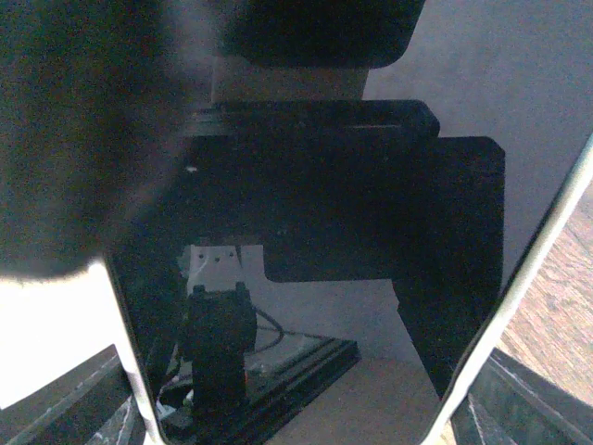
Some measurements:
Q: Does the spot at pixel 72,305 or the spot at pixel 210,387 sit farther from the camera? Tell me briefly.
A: The spot at pixel 72,305 is more distant.
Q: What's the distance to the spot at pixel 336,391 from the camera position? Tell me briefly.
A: Around 7.8 cm.
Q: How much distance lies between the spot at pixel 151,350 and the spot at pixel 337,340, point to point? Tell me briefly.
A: It comes to 3.7 cm.
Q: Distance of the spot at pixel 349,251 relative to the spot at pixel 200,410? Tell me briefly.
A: Straight line: 4.8 cm.
